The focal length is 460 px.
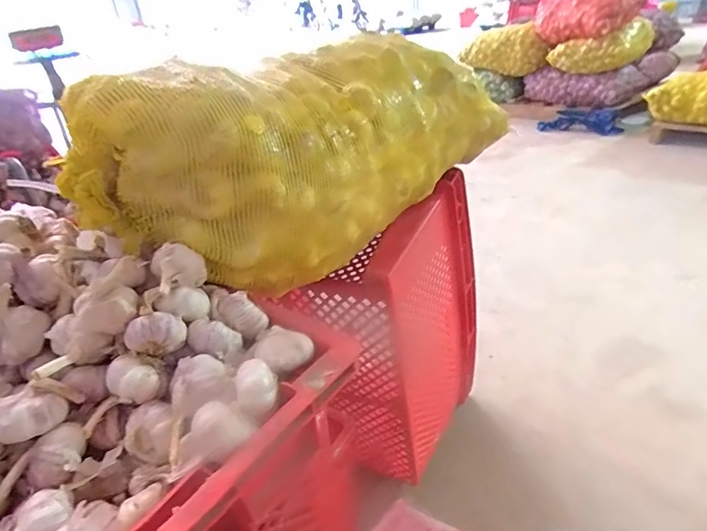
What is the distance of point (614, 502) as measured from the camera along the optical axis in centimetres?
89.0

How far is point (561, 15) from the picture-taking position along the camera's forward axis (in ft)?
7.650

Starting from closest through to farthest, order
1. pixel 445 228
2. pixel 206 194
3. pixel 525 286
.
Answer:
pixel 206 194, pixel 445 228, pixel 525 286

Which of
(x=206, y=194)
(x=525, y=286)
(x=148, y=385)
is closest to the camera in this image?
(x=148, y=385)

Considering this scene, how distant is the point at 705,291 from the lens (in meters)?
1.350

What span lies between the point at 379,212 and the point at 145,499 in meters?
0.412

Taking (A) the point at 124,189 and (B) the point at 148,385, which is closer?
(B) the point at 148,385

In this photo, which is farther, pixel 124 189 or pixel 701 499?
pixel 701 499

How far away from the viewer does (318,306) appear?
72.5cm

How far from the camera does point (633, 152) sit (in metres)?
2.248

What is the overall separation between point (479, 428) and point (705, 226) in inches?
48.44

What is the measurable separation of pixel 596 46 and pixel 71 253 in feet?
8.866

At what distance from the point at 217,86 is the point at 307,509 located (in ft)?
1.420

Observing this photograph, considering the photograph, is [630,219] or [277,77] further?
[630,219]

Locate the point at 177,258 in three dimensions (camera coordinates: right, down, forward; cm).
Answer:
(-16.8, -0.7, 43.6)

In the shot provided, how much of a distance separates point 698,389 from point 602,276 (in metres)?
0.437

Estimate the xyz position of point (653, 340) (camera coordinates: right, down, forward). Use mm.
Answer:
(795, 198, 1207)

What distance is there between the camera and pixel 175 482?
0.342 metres

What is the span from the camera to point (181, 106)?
43.4 centimetres

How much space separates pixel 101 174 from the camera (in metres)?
0.486

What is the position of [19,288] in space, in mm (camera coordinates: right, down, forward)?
(-308, 21, 420)

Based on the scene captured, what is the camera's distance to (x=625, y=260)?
1.485 metres

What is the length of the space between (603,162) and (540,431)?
165.1 centimetres
